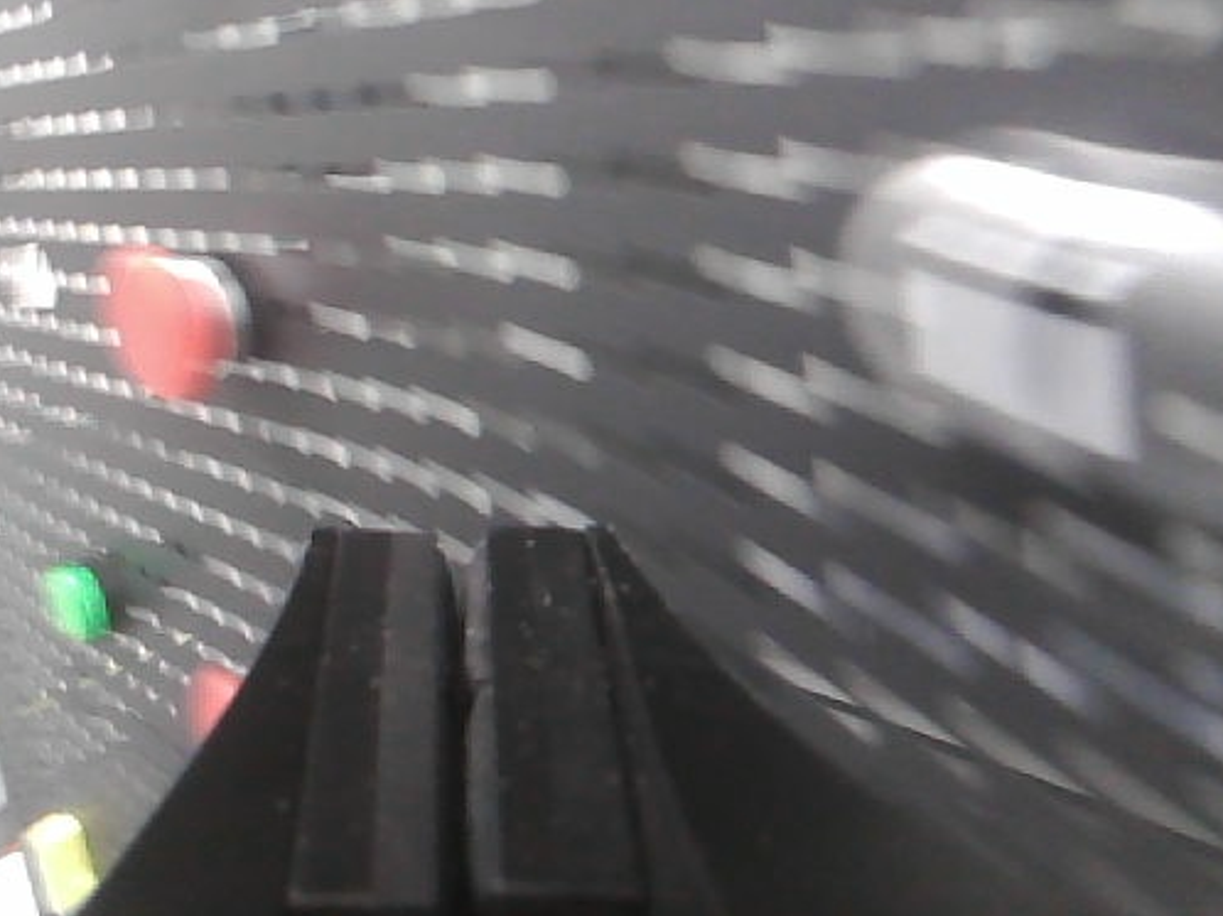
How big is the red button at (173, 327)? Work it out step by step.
Real size ≈ 4.1 cm
Endpoints: (173, 254), (173, 399)
Size in pixels = 399 - 254 = 145 px
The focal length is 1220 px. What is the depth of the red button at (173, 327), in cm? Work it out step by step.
Distance = focal length * real size / size in pixels = 1220 * 4.1 / 145 = 34.5 cm
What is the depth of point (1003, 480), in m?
0.173
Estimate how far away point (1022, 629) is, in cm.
17.5
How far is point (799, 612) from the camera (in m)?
0.204
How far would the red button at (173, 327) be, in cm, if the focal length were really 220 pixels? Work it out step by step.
Distance = focal length * real size / size in pixels = 220 * 4.1 / 145 = 6.2 cm
